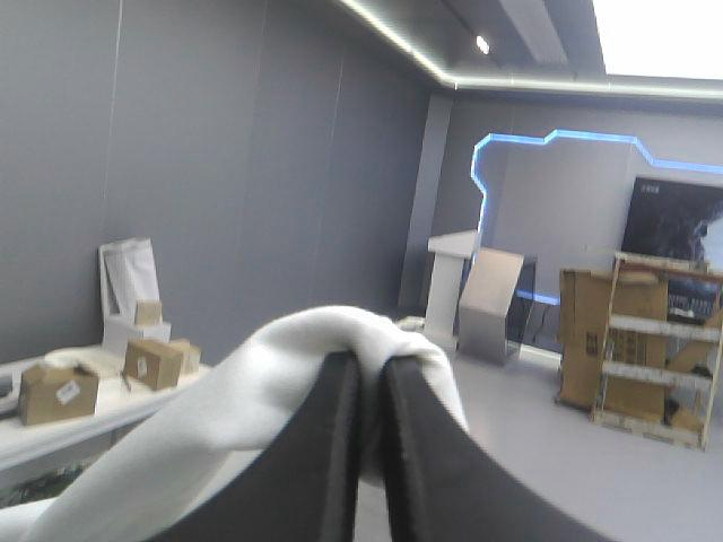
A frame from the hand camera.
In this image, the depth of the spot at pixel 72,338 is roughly 2.69 m.
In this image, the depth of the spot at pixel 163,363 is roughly 2.28 m.
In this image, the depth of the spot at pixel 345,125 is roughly 4.64 m.
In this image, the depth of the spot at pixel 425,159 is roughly 6.38 m.
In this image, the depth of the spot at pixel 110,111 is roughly 2.66 m.
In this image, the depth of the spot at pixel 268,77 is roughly 3.64 m.
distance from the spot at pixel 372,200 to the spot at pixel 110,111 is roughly 3.02 m
